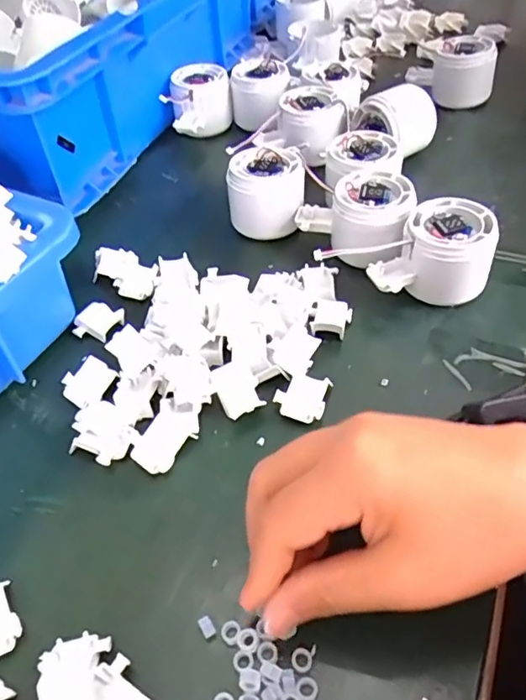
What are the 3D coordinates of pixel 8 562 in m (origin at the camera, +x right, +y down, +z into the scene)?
(-0.127, 0.107, 0.281)

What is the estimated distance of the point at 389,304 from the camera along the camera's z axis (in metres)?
0.392

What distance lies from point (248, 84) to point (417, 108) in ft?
0.535

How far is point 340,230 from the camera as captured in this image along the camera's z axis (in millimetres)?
405

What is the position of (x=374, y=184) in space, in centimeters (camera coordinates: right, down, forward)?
(8.0, -11.9, 40.1)

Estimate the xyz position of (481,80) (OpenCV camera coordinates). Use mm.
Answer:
(215, -266, 551)

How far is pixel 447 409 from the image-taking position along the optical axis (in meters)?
0.329

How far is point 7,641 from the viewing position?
25.0cm

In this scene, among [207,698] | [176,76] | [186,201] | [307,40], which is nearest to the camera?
[207,698]

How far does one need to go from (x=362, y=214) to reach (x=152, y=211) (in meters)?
0.190

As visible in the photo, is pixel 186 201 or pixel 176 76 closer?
pixel 186 201

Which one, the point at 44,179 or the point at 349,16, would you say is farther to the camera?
the point at 349,16

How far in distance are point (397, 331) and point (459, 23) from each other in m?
0.552

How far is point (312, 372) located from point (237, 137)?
33.0 cm

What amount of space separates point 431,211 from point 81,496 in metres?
0.279

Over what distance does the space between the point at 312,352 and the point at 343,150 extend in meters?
0.178

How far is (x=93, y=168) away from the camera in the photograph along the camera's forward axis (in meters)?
0.479

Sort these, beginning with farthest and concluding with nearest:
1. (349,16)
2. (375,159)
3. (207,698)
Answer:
(349,16) > (375,159) > (207,698)

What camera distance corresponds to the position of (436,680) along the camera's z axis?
0.769 ft

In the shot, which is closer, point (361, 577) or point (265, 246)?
point (361, 577)

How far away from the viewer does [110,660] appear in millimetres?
243

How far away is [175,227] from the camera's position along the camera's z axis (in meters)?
0.459

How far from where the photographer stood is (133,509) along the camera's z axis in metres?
0.292
